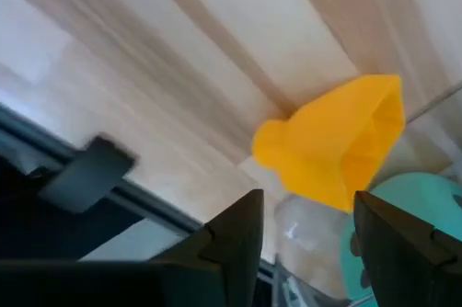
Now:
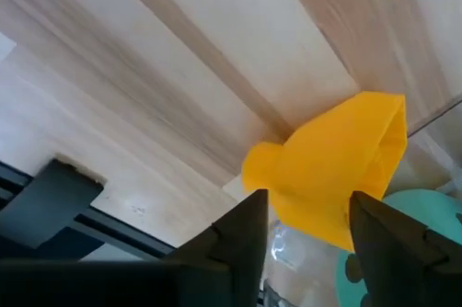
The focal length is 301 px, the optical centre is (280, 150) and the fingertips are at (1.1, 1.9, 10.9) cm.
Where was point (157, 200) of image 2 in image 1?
[182, 175]
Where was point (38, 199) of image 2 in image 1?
[82, 171]
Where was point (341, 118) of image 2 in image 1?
[342, 98]
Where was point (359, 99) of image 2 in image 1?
[358, 81]
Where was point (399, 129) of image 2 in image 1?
[396, 108]
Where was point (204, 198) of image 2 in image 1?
[223, 175]
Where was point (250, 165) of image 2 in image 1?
[261, 142]
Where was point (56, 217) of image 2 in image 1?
[96, 188]
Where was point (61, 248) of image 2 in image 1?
[100, 215]
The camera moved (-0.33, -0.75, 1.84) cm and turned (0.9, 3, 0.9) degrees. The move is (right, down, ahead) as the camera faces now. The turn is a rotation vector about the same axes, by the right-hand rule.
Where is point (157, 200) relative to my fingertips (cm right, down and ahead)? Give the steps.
Match in image 1: (182, 175)
Lens distortion: small
Corrected for the turn = (182, 175) rotated by (-0.9, -3, -0.9) degrees = (165, 182)
Parallax in y = 182 − 200 = -18 px
Pixels from centre = 182 − 150 = 32 px
Depth = (focal length × move down − pixels from centre × move ahead) ÷ parallax = (301 × (-0.75) − 32 × 1.84) ÷ (-18) = (-225.75 − 58.88) ÷ (-18) = -284.63 ÷ (-18) = 15.8 cm
Right of the camera = (x − centre x) × depth ÷ focal length = (157 − 280) × 15.8 ÷ 301 = -6.5 cm
Down from the camera = (y − centre y) × depth ÷ focal length = (200 − 150) × 15.8 ÷ 301 = 2.6 cm
From the fingertips = (right, down, depth) − fingertips = (-6.5, 2.6, 15.8) − (1.1, 1.9, 10.9) = (-7.6, 0.7, 4.9) cm
Between the fingers? no
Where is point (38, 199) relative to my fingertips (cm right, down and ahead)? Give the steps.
Match in image 1: (82, 171)
Lens distortion: small
Corrected for the turn = (82, 171) rotated by (-0.9, -3, -0.9) degrees = (59, 180)
Parallax in x = 59 − 38 = 21 px
Pixels from centre = 59 − 280 = -221 px
Depth = (focal length × move right − pixels from centre × move ahead) ÷ parallax = (301 × (-0.33) − (-221) × 1.84) ÷ 21 = (-99.33 − (-406.64)) ÷ 21 = 307.31 ÷ 21 = 14.6 cm
Right of the camera ≈ -11.9 cm
Down from the camera ≈ 2.4 cm
From the fingertips = (right, down, depth) − fingertips = (-11.9, 2.4, 14.6) − (1.1, 1.9, 10.9) = (-13.0, 0.5, 3.7) cm
Between the fingers? no
